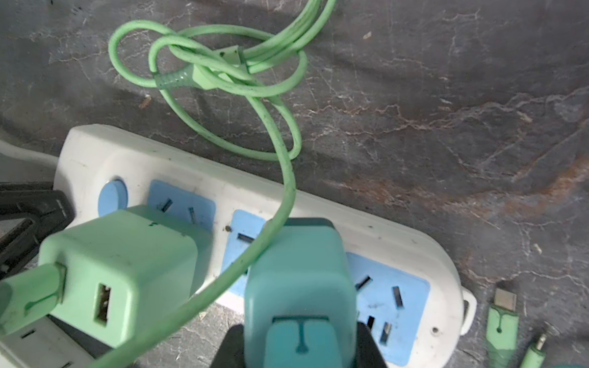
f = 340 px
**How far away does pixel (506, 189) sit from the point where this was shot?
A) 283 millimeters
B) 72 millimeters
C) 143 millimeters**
C

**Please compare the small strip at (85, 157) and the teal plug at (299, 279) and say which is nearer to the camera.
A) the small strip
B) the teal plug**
B

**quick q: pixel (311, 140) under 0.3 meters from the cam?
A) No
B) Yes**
B

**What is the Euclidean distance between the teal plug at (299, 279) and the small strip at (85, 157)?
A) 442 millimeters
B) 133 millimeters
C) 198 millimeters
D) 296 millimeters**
B

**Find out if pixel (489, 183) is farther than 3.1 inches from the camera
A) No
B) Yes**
B

